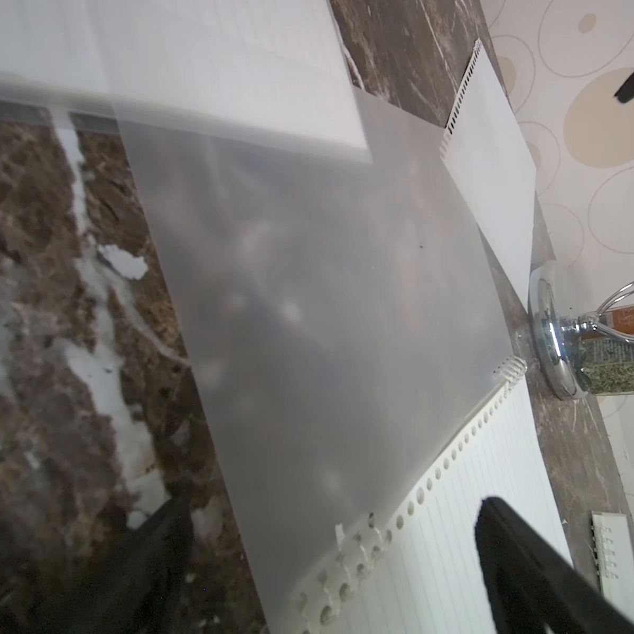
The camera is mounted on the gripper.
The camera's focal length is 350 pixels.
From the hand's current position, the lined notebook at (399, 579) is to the right.
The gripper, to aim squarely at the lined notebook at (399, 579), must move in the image down.
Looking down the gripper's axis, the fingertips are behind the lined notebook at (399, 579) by 26 millimeters.
